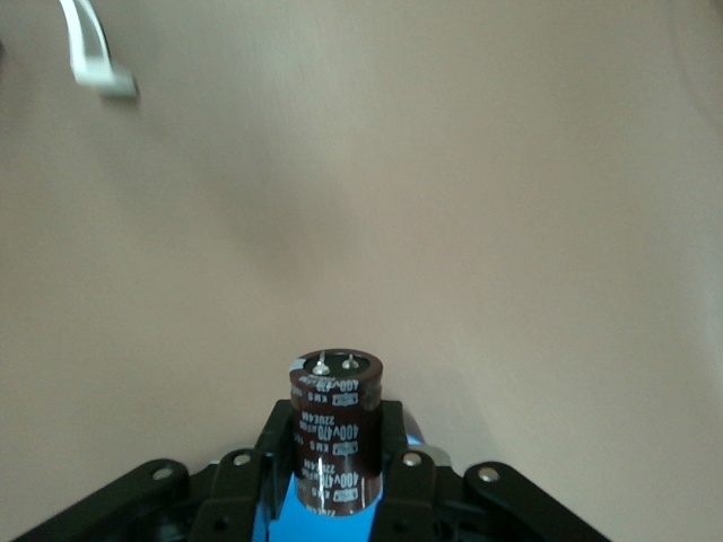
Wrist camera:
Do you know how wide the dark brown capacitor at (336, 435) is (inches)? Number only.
1.0
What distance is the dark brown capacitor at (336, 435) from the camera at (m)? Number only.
0.128
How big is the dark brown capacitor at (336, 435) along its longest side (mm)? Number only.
51
